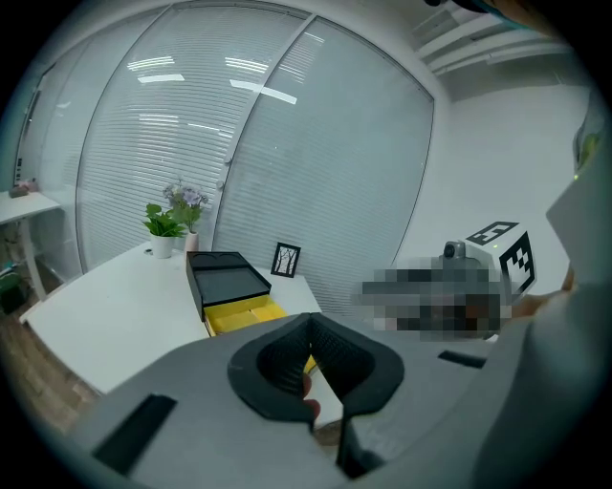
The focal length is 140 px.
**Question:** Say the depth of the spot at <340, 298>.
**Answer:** 87.3 centimeters

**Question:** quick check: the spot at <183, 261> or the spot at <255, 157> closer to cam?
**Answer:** The spot at <183, 261>

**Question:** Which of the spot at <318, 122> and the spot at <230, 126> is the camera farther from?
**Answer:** The spot at <318, 122>

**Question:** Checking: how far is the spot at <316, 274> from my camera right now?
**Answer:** 77.8 centimeters

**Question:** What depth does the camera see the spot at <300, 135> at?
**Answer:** 56.7 centimeters

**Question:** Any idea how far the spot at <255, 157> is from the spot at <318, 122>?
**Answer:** 34.2 centimeters

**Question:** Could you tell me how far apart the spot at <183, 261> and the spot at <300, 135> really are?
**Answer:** 74.2 centimeters

